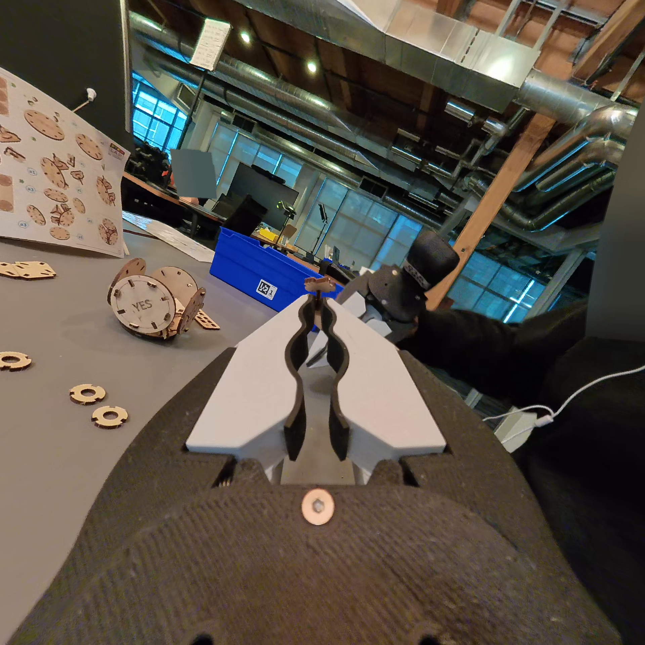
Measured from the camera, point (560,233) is 3.65 m away.
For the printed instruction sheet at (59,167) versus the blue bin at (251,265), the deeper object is the blue bin.
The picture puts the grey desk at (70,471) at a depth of 0.13 m.
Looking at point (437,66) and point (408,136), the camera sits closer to point (437,66).
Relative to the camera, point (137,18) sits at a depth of 4.80 m.
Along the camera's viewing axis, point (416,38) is 2.11 m out.
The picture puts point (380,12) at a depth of 2.13 m.
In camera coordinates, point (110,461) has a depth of 0.14 m.
